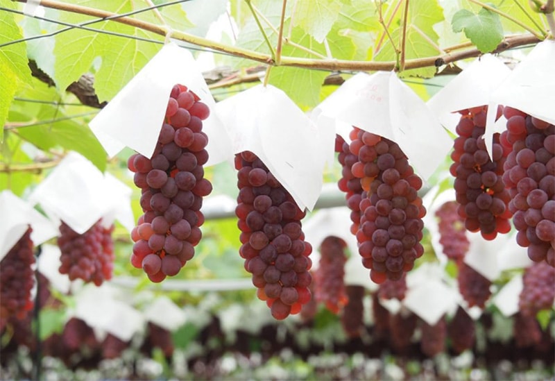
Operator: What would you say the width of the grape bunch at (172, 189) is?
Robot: 7.4 centimeters
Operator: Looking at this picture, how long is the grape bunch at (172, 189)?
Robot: 19.2 centimeters
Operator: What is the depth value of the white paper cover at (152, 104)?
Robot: 106.5 centimeters
